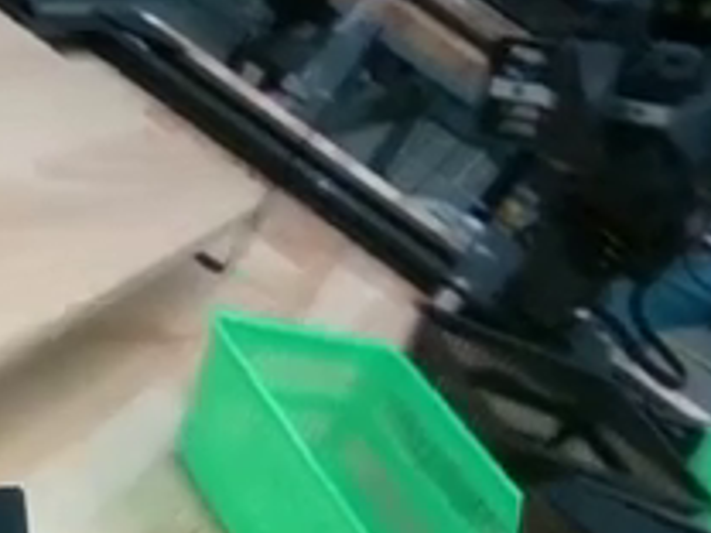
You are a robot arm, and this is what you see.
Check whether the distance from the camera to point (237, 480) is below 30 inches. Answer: Yes.
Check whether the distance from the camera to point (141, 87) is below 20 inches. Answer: No.
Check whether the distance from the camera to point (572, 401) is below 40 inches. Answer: Yes.
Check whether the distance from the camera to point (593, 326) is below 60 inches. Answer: Yes.
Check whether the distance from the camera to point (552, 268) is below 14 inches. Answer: No.
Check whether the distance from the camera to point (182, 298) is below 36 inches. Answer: Yes.
